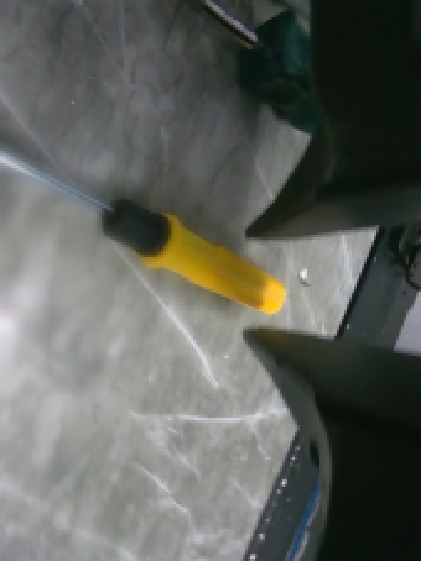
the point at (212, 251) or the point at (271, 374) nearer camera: point at (271, 374)
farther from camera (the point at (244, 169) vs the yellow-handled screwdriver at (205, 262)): point at (244, 169)
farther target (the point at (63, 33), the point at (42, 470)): point at (42, 470)
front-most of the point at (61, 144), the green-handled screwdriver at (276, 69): point at (61, 144)
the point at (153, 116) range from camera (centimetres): 11.8
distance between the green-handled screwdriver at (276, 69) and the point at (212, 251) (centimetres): 7.1
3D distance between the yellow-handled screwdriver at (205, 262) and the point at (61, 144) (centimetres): 6.0
